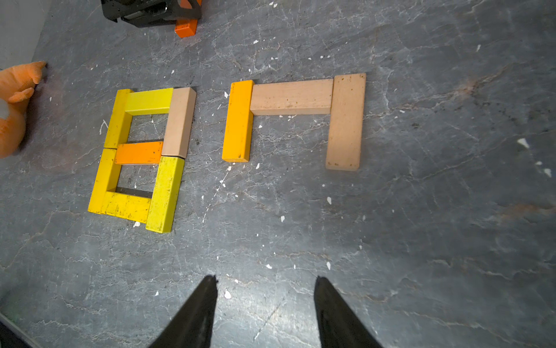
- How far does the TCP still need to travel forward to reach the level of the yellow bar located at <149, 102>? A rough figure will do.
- Ignoring sideways offset, the yellow bar located at <149, 102> is ahead of the fingertips along the tool axis by 0.24 m.
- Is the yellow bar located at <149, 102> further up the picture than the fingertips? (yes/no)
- Yes.
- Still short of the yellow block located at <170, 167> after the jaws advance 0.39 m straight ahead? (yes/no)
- no
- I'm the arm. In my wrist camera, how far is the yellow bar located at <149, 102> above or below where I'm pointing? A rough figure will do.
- In gripper coordinates, the vertical delta from the gripper's pointing axis to the yellow bar located at <149, 102> is 0.05 m up.
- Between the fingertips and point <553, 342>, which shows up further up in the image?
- In the image, the fingertips appear further up.
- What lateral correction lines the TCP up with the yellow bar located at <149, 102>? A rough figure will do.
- Laterally, the yellow bar located at <149, 102> lies away from the gripper tips by 0.18 m left.
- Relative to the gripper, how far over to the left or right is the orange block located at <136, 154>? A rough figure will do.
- The off-center distance of the orange block located at <136, 154> from the gripper centerline is 0.19 m left.
